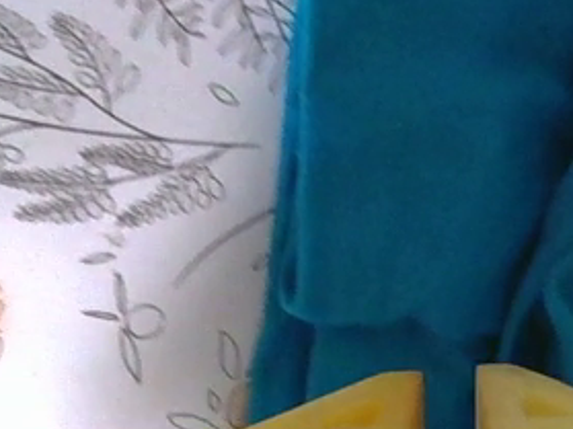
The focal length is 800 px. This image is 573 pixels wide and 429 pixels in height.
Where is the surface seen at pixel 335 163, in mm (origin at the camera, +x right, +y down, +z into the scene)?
(9, -10, 150)

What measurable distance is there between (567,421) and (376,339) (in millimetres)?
86

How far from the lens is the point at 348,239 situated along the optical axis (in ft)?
0.499

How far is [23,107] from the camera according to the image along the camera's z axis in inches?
5.56

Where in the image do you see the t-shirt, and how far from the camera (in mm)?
[450, 33], 151 mm

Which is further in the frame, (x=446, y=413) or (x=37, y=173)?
(x=446, y=413)

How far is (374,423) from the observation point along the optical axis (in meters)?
0.081

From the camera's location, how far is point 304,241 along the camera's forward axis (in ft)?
0.494

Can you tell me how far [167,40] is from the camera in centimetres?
14.6

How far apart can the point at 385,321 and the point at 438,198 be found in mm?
26

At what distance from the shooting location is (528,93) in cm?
16.0

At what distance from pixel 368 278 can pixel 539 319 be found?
36mm

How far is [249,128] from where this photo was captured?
156 millimetres

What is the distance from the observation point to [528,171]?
0.163m

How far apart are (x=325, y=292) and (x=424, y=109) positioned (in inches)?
1.54

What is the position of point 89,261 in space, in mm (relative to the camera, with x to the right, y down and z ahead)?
(-34, 8, 151)
